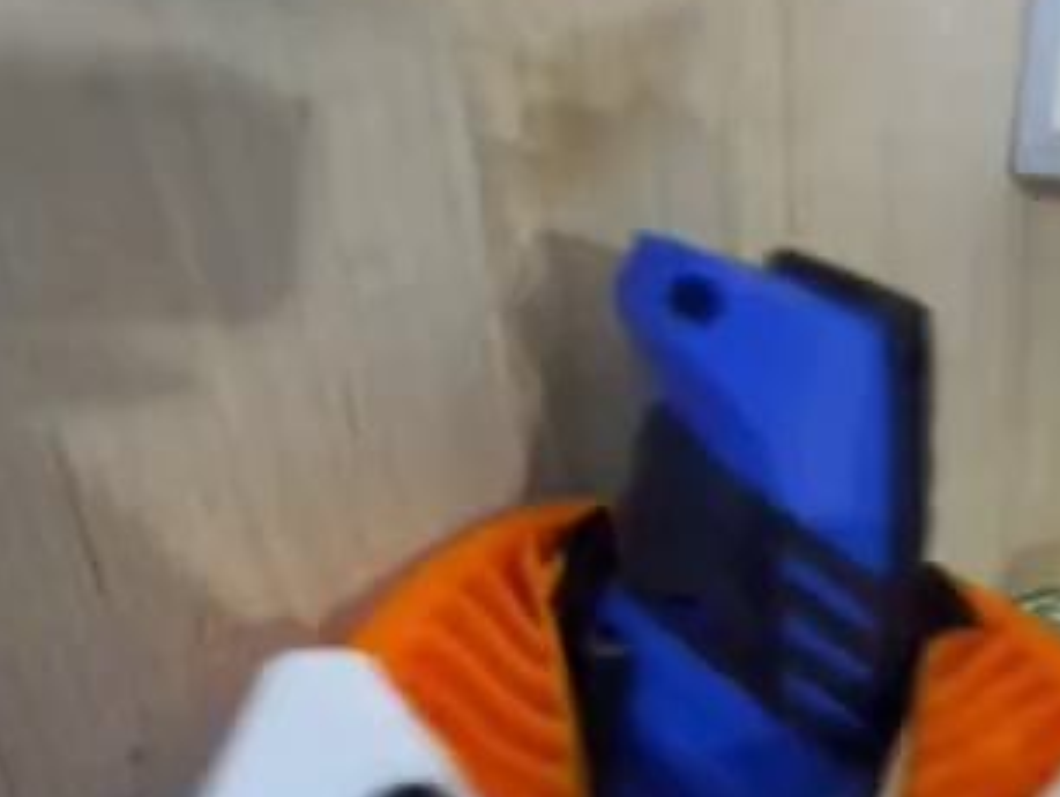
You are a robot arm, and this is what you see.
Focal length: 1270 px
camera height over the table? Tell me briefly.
The camera is 15.2 cm above the table.
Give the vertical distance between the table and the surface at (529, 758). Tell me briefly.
The surface at (529, 758) is 6.4 cm above the table.
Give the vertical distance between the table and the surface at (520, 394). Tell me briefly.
Relative to the table, the height of the surface at (520, 394) is 0.0 cm.
